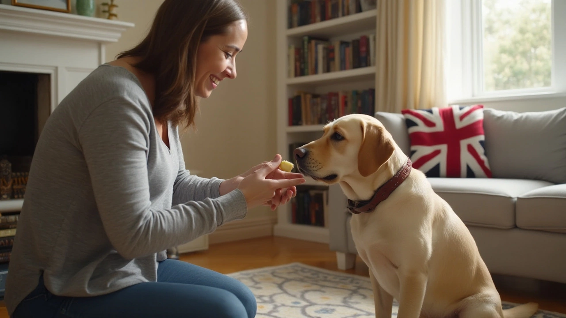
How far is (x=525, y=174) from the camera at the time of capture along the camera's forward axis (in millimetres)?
2691

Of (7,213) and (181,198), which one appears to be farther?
(7,213)

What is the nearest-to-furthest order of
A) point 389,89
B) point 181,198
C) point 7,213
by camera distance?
1. point 181,198
2. point 7,213
3. point 389,89

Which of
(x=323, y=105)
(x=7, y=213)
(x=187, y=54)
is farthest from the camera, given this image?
(x=323, y=105)

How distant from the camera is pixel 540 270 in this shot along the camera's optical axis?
2.14m

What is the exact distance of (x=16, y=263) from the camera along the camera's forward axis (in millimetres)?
1063

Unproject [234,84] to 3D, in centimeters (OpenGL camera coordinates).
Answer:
(-41, 63, -418)

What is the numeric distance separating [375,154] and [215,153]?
2768 mm

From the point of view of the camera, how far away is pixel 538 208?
83.4 inches

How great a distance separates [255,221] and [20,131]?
197 cm

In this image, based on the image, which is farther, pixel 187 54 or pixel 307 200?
pixel 307 200

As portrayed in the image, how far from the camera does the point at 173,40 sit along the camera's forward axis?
3.83ft

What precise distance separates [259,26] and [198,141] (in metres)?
1.19

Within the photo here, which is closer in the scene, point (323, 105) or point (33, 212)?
point (33, 212)

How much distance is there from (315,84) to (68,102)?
3.41 meters

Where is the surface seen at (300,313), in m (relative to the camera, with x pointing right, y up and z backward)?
(0.07, -0.64, -2.06)

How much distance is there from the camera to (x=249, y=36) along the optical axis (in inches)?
169

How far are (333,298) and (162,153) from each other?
1.40 metres

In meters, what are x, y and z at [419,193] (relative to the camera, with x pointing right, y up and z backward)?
(0.39, -0.10, -1.43)

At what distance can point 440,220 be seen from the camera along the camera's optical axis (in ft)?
4.80

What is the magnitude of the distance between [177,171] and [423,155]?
1.80 meters

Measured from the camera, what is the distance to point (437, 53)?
326cm

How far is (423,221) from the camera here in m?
1.40
